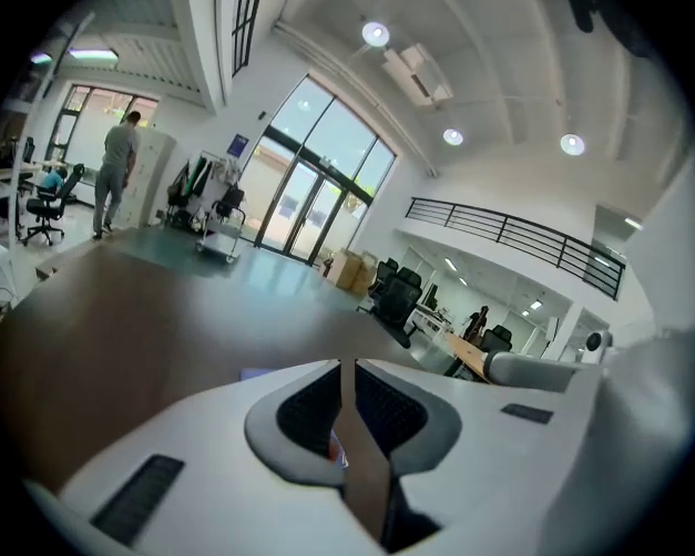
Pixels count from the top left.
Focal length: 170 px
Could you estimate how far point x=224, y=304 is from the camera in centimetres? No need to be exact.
43 cm

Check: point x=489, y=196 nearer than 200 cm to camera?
No

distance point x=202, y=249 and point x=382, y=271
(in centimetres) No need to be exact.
315 cm

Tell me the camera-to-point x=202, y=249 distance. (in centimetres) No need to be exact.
221 cm

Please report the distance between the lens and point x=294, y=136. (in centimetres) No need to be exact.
317 cm

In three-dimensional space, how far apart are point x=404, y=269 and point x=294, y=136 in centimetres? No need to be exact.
393 cm

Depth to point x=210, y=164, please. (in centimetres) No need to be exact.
220 cm

